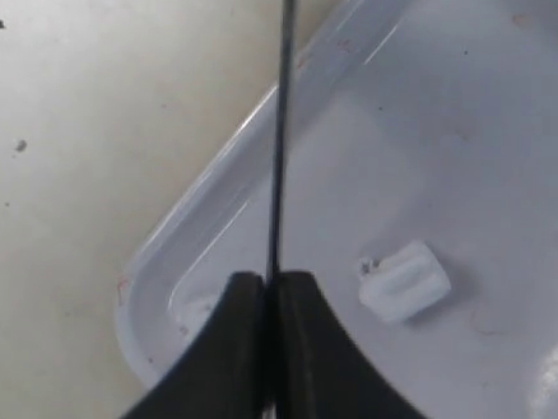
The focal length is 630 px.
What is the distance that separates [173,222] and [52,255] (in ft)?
0.192

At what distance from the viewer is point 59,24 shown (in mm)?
246

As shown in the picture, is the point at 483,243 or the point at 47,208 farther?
the point at 47,208

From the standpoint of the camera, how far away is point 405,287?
197 mm

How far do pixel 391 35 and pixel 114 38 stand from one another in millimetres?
107

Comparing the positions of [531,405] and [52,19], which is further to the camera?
[52,19]

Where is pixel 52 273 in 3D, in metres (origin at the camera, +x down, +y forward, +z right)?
(0.025, 0.251, -0.089)

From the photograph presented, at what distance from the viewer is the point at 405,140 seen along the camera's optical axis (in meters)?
0.212

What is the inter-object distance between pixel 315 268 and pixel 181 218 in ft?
0.166

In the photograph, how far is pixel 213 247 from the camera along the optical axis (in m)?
0.230

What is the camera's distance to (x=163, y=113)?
236 mm

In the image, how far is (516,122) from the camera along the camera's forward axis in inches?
7.97

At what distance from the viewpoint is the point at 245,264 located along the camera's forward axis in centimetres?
22.8

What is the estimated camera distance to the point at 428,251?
20.2 cm

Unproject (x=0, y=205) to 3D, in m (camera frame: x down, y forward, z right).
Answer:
(-0.002, 0.256, -0.113)

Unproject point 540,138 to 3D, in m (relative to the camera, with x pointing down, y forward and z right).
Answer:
(-0.023, 0.201, 0.083)

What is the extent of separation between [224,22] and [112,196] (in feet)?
0.261

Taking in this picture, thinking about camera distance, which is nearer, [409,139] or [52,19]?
[409,139]

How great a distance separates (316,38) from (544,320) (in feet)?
0.382

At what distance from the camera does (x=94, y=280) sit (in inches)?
9.68

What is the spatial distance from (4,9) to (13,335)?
13.2 cm
